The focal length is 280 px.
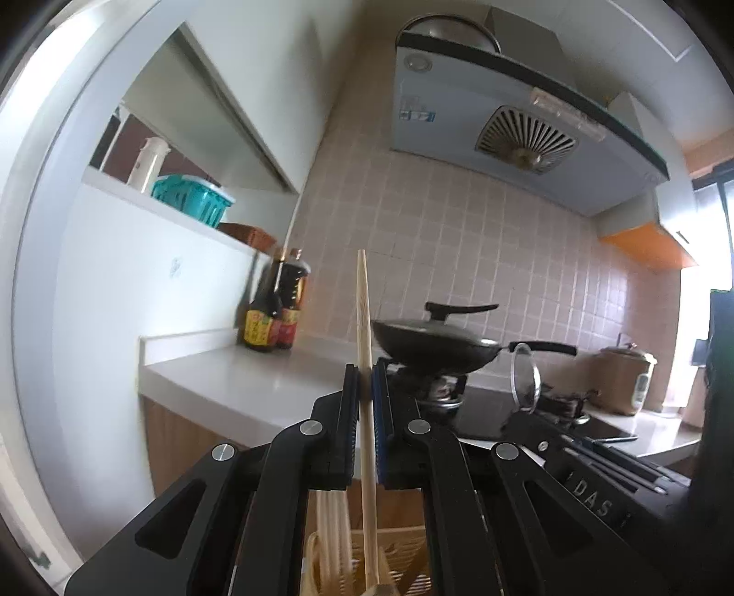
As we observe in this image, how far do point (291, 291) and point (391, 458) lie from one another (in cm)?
75.5

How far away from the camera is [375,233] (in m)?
0.93

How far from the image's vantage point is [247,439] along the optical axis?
33.0 centimetres

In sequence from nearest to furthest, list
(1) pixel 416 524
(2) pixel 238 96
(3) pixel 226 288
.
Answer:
(1) pixel 416 524
(2) pixel 238 96
(3) pixel 226 288

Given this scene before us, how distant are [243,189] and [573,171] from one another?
1.20 meters

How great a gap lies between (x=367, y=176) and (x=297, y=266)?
42.3 centimetres

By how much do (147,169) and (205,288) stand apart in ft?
1.06

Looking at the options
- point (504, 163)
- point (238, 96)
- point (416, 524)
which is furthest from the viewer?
point (504, 163)

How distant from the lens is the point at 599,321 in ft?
2.94

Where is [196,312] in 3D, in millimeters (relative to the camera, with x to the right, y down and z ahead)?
(-345, 18, 496)

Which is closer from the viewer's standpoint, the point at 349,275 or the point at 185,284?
the point at 185,284

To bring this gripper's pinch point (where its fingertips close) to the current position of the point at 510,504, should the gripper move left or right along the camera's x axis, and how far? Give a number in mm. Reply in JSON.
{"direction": "right", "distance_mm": 34}

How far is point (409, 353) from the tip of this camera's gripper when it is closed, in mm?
444

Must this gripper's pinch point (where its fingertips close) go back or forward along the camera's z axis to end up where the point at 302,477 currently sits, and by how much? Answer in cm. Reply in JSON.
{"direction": "back", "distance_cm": 7.1}

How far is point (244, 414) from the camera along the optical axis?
0.33 metres

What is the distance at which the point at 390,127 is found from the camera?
935 mm

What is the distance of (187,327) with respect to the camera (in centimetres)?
47.3

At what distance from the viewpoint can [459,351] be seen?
522mm

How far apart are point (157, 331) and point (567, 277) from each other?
126.9cm

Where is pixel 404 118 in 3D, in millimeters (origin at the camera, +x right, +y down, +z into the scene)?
(117, -571, 728)

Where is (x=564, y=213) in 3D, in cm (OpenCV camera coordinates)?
(81.4, -37.0, 91.1)

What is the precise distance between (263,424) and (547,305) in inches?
39.69

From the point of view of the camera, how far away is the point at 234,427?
1.084ft

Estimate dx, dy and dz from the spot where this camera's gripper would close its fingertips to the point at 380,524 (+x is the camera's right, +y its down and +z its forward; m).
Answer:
(0.020, 0.302, 0.201)

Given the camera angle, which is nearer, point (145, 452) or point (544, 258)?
point (145, 452)

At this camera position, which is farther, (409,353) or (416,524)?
(409,353)

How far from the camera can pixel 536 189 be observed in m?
0.89
